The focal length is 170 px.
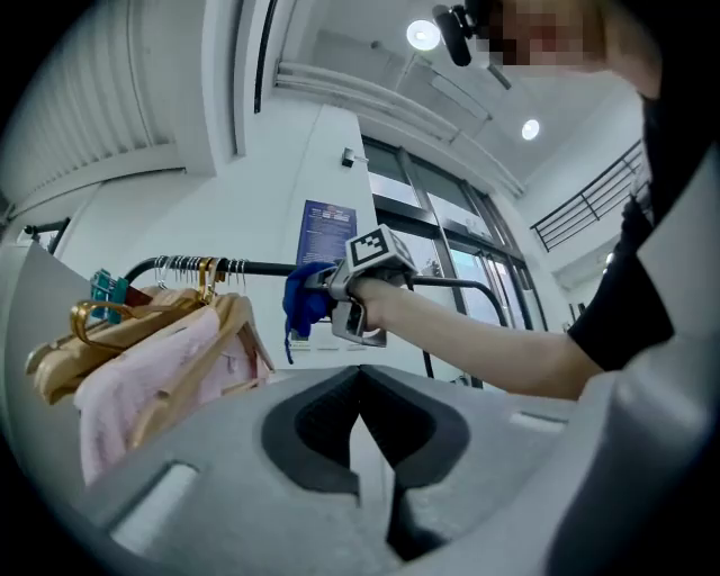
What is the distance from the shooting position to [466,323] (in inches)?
6.90

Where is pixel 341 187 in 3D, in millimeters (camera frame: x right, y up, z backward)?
(-124, 642, -1022)

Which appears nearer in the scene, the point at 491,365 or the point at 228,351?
the point at 491,365

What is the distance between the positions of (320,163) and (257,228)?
729 millimetres

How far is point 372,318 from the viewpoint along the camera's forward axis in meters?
0.222

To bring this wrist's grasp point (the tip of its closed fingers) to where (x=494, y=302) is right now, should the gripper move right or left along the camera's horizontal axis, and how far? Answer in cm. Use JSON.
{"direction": "right", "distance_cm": 44.1}

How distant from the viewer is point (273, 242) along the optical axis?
2.367ft

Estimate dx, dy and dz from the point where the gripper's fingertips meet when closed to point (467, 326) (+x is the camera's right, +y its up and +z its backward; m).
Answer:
(0.114, 0.006, -0.062)

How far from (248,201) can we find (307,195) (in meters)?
0.334

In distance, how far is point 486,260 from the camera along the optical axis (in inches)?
75.97

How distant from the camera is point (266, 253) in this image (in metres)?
0.690

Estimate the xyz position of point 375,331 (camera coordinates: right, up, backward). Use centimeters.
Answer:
(2.1, -6.7, -24.1)

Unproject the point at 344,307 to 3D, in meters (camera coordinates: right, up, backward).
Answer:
(-0.022, -0.031, -0.233)

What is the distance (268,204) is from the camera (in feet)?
2.602

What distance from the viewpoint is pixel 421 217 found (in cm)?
162.8

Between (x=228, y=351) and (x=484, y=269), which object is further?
(x=484, y=269)

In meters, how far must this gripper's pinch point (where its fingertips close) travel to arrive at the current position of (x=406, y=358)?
1.096

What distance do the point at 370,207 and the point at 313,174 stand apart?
0.444m

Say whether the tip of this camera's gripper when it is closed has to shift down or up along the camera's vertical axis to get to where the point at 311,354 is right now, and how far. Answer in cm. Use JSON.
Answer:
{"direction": "down", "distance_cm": 20.9}

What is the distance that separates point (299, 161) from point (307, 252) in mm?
789

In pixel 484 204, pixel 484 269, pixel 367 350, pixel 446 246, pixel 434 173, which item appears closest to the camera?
pixel 367 350

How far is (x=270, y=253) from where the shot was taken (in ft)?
2.282

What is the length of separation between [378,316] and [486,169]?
4.811 m

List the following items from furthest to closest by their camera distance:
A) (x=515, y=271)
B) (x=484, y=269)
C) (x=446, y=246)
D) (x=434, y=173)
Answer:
(x=434, y=173) > (x=515, y=271) > (x=484, y=269) > (x=446, y=246)

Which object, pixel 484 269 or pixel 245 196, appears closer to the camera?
pixel 245 196

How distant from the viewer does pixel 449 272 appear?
1547 mm

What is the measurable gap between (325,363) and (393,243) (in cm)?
55.2
